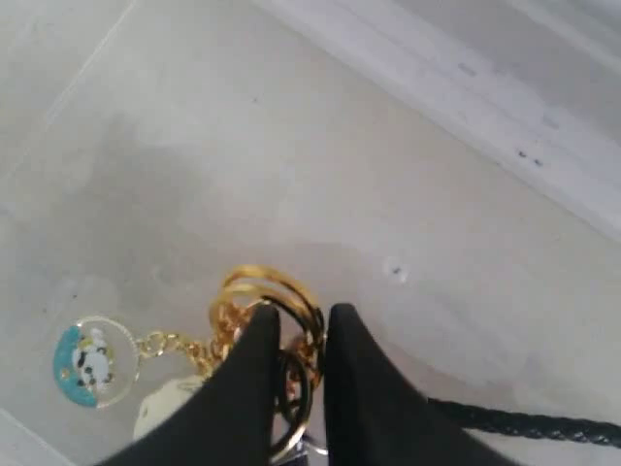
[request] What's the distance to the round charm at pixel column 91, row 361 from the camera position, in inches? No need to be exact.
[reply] 6 in
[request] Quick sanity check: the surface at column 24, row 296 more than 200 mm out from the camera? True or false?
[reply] false
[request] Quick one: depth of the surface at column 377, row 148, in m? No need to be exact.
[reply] 0.15 m
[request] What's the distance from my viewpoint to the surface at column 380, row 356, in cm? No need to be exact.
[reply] 9 cm
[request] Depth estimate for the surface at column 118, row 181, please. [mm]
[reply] 151 mm
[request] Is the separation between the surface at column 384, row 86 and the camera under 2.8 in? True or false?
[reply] false
